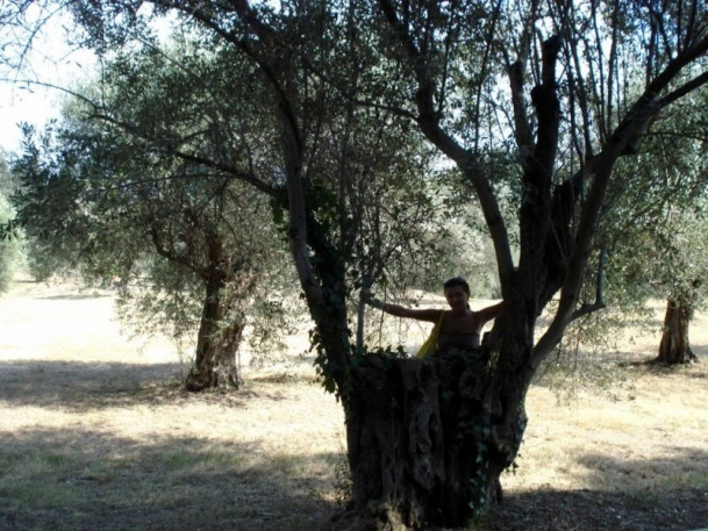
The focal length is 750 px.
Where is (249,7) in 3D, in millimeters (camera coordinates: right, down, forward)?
(-712, -1756, 5101)

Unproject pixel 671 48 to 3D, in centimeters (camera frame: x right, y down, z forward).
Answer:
(233, -159, 549)

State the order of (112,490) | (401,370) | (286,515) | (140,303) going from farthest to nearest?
1. (140,303)
2. (112,490)
3. (286,515)
4. (401,370)

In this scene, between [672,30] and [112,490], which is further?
[112,490]

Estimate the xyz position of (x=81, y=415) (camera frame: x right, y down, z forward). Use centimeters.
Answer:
(-481, 265, 1324)

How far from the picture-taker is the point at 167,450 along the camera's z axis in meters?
10.6

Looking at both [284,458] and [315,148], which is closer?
[315,148]

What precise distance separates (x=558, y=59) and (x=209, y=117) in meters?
3.08

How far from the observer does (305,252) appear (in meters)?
5.12

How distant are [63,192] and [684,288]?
36.9 feet

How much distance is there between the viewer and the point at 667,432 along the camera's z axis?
12.1m

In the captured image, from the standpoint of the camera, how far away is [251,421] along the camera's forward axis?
12.9 metres

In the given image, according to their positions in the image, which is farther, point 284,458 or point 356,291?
point 284,458

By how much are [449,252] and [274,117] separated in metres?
2.10

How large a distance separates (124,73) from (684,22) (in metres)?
4.83

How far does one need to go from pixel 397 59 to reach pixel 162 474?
601 cm

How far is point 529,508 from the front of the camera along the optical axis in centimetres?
604

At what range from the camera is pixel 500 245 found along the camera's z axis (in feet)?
18.0

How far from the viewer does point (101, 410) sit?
13.7 m

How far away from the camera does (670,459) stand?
10144 millimetres

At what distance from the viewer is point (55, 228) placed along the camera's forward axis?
19.3ft

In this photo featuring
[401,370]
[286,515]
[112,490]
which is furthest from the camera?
[112,490]

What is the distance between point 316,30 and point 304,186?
1079 mm
